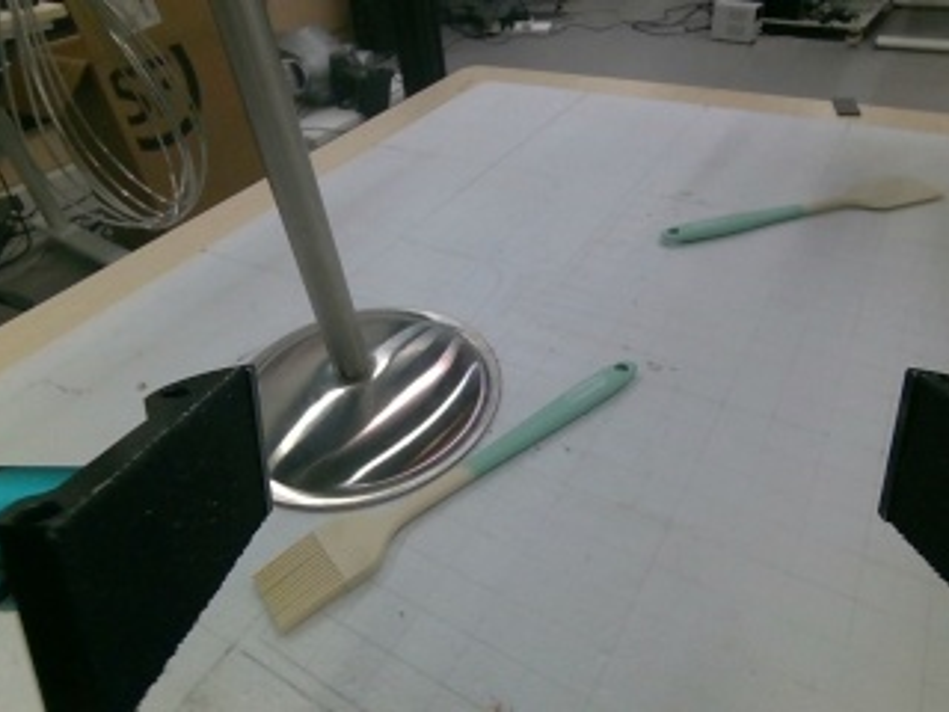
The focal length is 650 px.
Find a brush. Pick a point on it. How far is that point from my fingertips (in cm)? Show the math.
Where the fingertips would meet: pixel (565, 398), depth ≈ 11.4 cm
Brush: pixel (333, 559), depth ≈ 25.8 cm
Ahead = object depth - fingertip depth = 25.8 - 11.4 = 14.4 cm
Right of the fingertips ≈ -8.1 cm
Down from the fingertips ≈ 7.4 cm
Straight-line distance = √(ahead² + right² + down²) = √(14.4² + (-8.1)² + 7.4²) = 18.1 cm
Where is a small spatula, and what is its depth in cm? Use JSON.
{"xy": [888, 194], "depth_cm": 45.9}
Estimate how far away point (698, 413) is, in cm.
31.3
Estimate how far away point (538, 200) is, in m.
0.492
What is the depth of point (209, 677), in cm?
23.1
